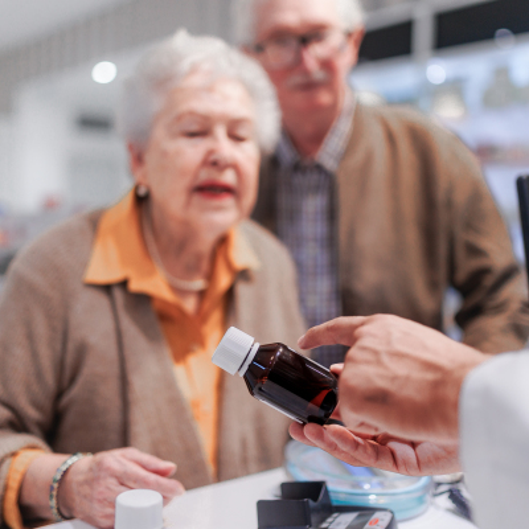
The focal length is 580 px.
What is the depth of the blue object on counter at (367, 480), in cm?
91.2
